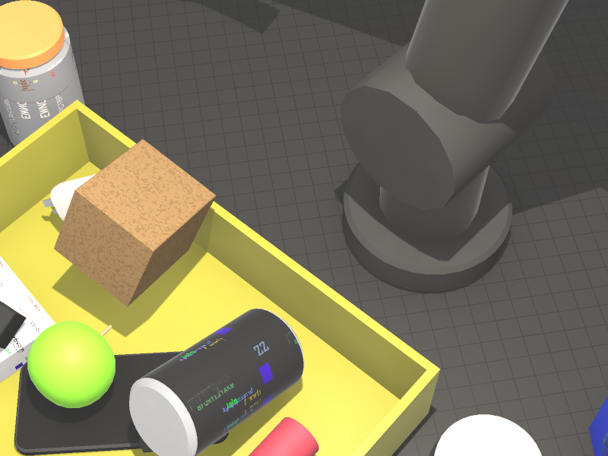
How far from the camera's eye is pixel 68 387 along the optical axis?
0.755 meters

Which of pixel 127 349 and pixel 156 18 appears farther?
pixel 156 18

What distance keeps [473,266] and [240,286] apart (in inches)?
7.52

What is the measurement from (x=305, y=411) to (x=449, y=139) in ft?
0.793

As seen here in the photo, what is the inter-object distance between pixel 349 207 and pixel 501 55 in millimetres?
249

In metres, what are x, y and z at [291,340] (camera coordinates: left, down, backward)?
(0.009, 0.083, -0.781)

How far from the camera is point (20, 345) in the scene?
811 mm

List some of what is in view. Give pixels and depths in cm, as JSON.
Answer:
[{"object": "jar", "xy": [34, 68], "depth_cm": 85.9}]

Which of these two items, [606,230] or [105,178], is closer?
[105,178]

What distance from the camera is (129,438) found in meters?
0.790

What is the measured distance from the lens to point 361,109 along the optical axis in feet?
2.508

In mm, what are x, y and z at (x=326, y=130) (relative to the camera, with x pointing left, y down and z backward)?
(-21, -90, -974)

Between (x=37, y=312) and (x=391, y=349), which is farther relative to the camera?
(x=37, y=312)

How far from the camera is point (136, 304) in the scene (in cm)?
86.4

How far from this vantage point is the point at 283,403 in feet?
2.682

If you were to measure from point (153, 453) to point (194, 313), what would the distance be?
0.400ft

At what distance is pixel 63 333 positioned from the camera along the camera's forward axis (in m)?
0.764

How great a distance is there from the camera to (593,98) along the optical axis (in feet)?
3.285
